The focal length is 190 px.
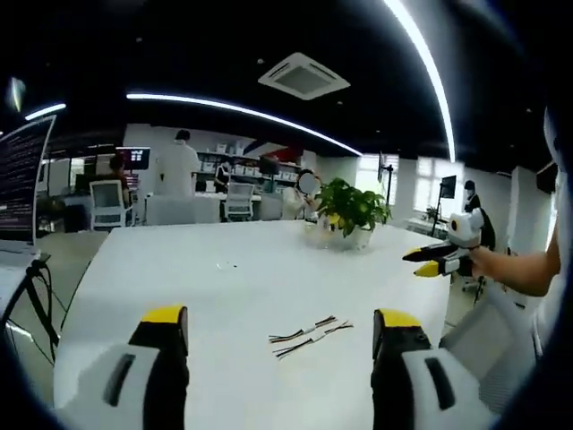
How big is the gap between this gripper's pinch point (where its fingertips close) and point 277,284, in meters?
0.402

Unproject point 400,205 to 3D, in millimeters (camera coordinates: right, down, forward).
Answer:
(3612, -539, 5042)

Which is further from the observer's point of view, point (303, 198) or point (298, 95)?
point (298, 95)

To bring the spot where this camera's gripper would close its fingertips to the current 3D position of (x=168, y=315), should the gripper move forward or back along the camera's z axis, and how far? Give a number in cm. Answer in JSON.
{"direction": "back", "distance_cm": 4.3}

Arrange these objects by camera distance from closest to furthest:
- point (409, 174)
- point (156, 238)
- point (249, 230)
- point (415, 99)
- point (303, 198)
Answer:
1. point (156, 238)
2. point (249, 230)
3. point (303, 198)
4. point (415, 99)
5. point (409, 174)

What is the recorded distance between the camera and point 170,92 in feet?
8.391

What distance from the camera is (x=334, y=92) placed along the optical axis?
2.642 meters

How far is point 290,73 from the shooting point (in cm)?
197.5

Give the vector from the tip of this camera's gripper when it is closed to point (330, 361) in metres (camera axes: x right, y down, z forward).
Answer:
(0.081, 0.182, 0.124)

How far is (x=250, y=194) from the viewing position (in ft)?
10.420

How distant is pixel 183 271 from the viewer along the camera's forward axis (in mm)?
490

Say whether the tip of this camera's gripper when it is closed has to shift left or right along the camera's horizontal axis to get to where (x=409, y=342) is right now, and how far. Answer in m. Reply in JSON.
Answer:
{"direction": "right", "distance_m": 0.061}

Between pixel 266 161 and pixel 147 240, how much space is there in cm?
407.2

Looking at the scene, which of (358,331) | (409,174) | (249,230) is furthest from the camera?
(409,174)

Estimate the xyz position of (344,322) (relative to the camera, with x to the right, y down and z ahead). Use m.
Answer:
(0.131, 0.216, 0.354)

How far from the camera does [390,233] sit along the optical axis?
142.3 cm

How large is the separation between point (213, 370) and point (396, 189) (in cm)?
632.3

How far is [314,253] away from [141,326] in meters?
0.767

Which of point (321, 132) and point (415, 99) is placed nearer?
point (415, 99)

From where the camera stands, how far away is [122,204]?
4.873 feet

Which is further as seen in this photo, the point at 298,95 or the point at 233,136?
the point at 233,136

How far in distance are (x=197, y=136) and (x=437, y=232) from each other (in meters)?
6.332

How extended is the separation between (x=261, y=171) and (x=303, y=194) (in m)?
2.881

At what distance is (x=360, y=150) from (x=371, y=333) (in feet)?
20.560

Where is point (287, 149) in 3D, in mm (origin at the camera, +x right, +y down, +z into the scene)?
(146, -2701, 6576)

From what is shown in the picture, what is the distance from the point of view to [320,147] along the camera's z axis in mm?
6315

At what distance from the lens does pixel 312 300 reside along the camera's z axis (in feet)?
1.448
